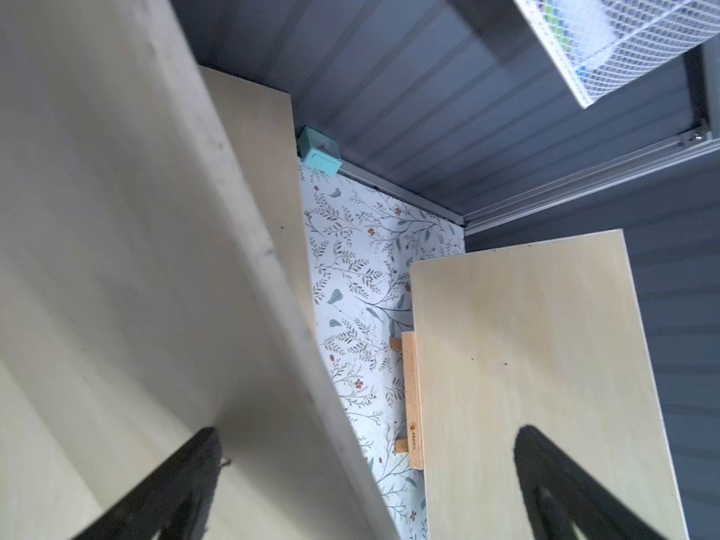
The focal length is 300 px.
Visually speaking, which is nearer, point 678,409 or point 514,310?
point 514,310

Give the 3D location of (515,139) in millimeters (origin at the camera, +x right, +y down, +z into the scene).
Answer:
(264, -207, 508)

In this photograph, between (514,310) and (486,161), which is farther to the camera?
(486,161)

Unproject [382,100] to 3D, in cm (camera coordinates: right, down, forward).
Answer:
(3.3, -22.6, 43.0)

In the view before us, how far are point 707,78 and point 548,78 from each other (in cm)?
19.1

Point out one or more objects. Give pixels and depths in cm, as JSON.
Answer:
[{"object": "teal box", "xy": [320, 151], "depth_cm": 46.8}]

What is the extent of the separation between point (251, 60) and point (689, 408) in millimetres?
782

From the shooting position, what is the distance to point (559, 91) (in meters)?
0.414

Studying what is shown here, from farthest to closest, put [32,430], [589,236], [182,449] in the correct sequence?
[589,236], [32,430], [182,449]

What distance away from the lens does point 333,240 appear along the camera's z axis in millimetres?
491

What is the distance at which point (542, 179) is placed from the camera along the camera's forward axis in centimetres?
62.5

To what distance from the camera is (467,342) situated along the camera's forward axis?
0.455m

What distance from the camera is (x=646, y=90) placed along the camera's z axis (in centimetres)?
41.0

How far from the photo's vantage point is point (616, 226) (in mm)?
560

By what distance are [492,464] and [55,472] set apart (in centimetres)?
46.4

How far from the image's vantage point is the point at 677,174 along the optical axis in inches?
19.90

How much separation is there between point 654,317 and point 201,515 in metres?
0.686

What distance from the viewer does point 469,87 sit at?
40.8cm
